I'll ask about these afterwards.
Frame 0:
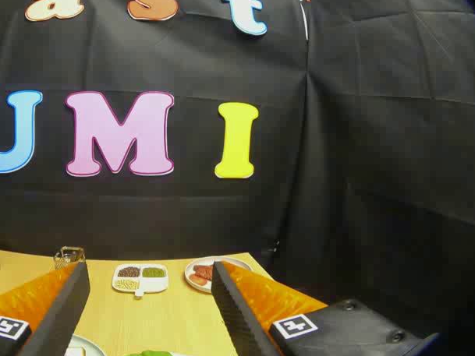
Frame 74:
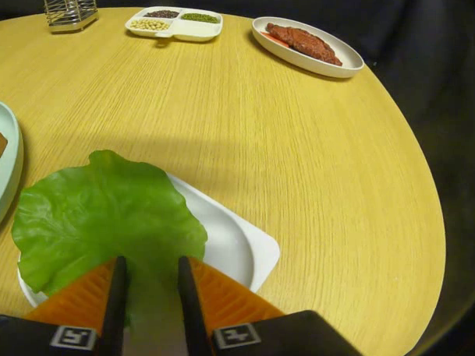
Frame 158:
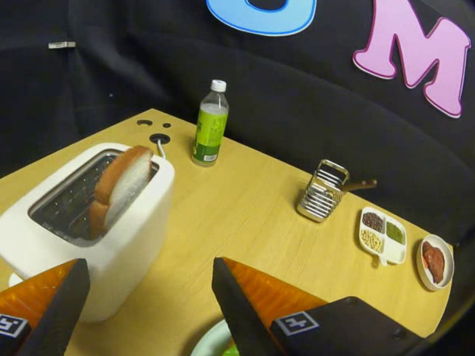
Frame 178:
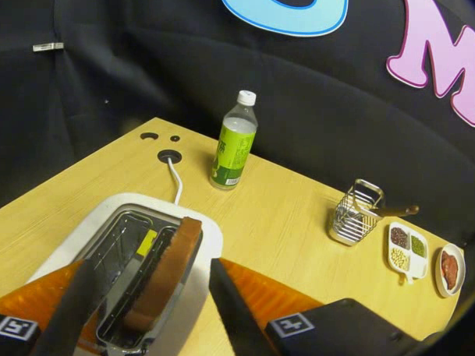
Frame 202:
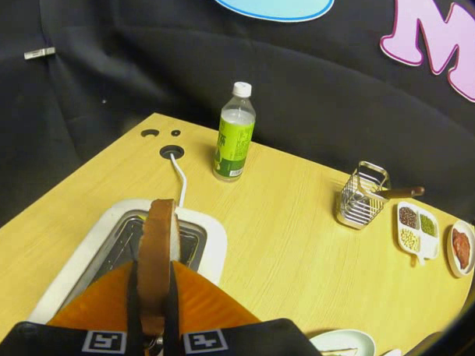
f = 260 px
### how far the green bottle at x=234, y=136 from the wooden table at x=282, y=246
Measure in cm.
23.3

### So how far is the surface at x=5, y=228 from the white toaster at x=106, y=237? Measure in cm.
29.6

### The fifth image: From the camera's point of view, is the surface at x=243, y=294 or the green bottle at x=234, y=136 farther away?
green bottle at x=234, y=136

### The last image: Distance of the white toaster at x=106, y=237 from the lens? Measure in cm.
19.6

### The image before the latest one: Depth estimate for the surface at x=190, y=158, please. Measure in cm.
59.7

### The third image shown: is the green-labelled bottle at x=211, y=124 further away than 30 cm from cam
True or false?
true

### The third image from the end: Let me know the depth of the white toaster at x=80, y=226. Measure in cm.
19.7

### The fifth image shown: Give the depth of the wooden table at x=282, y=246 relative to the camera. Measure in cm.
41.2

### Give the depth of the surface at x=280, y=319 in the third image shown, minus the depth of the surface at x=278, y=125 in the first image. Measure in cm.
-89.1

